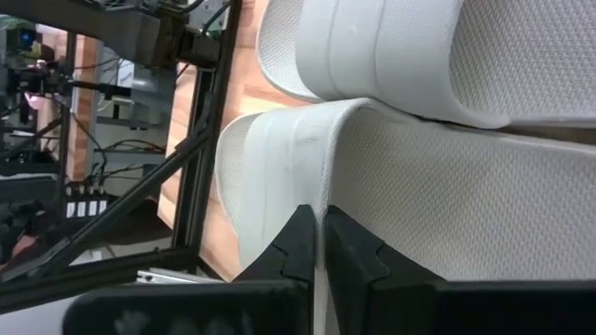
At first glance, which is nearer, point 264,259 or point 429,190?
point 264,259

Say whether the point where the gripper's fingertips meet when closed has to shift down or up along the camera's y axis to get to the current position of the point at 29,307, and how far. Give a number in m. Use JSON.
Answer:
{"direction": "down", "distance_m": 0.166}

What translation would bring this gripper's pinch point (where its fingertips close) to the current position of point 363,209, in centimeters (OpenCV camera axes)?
(1.6, -0.1, 0.9)

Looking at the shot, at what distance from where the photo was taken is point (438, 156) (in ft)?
0.35

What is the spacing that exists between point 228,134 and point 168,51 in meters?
0.31

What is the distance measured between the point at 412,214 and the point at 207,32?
464mm

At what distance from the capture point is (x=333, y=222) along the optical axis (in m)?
0.09

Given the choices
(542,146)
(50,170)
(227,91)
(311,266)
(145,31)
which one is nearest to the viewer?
(311,266)

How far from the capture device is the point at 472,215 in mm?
103

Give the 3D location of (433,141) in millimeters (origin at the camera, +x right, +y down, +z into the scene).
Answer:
(49, -8, 106)

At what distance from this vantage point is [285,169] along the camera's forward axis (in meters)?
0.11

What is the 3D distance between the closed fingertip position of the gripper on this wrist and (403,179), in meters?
0.03

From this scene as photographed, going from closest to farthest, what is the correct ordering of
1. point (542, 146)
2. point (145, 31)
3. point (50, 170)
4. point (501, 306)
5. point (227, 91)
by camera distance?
point (501, 306)
point (542, 146)
point (145, 31)
point (227, 91)
point (50, 170)

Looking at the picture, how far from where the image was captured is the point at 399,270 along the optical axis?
0.205ft

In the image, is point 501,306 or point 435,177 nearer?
point 501,306

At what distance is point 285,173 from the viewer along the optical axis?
0.369ft

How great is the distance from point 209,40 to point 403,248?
45.3 centimetres

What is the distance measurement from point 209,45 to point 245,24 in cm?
6.6

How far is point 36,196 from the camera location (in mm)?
1376

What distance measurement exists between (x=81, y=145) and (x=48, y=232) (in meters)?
0.47

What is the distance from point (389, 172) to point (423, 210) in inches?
0.71

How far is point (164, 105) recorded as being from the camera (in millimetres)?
2356

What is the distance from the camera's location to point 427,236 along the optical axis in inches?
4.37

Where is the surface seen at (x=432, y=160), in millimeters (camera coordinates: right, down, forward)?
(49, -2, 107)

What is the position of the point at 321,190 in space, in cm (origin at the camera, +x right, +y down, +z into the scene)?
(0.8, 0.8, 9.3)

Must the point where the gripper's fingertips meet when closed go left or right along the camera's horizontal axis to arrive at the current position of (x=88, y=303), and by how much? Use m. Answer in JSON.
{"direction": "left", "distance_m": 0.034}

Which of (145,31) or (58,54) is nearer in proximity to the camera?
(145,31)
